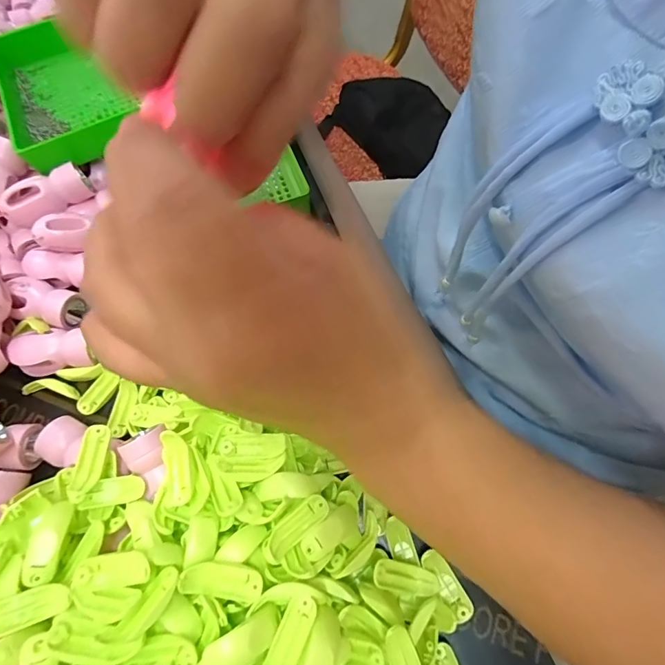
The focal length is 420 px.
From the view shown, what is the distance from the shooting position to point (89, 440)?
0.269m

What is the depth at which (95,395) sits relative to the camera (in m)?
0.318

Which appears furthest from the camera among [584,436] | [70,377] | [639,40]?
[70,377]

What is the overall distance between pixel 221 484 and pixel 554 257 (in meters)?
0.210

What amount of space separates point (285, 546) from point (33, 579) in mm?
129

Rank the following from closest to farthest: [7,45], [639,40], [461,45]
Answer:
[639,40], [7,45], [461,45]

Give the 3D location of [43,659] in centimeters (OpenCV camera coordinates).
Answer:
(-13.3, 14.9, 20.5)

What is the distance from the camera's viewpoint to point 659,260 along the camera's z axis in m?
0.145

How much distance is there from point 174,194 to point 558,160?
0.495 ft

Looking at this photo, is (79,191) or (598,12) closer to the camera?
(598,12)

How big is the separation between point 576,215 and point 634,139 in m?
0.031

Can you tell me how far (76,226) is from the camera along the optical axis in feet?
1.069

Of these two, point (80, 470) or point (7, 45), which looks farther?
point (7, 45)

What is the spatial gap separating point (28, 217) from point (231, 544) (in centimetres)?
29.6

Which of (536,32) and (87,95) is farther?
(87,95)

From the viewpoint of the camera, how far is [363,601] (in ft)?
0.812

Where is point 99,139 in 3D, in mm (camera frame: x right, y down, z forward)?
(-191, -159, 341)

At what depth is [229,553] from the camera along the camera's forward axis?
0.793 ft

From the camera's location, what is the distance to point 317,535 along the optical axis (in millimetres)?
250

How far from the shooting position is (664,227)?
5.74 inches

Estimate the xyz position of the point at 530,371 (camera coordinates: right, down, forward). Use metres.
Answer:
(0.130, 0.025, 0.278)

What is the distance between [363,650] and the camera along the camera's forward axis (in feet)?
0.764

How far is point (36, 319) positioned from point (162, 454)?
16.1 centimetres
